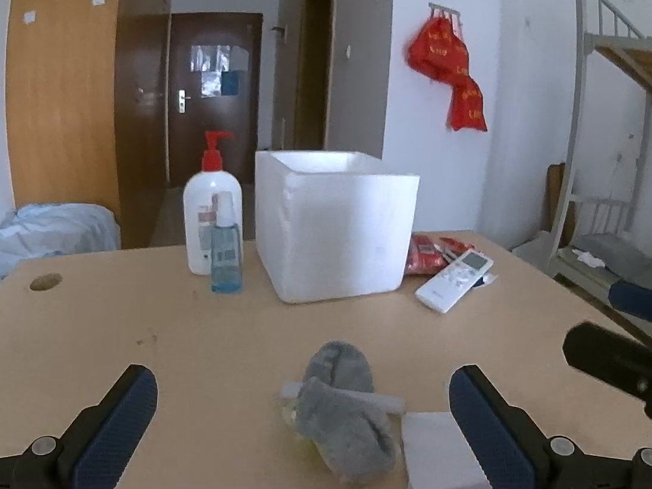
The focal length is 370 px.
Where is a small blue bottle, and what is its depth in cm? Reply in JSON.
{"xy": [225, 234], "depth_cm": 44.5}
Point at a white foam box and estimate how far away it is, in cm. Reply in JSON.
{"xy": [334, 216], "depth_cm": 41.2}
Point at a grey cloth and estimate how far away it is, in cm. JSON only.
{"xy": [350, 432], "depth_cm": 21.8}
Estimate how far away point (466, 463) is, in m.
0.227
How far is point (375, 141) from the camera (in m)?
1.751
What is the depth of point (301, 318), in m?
0.425
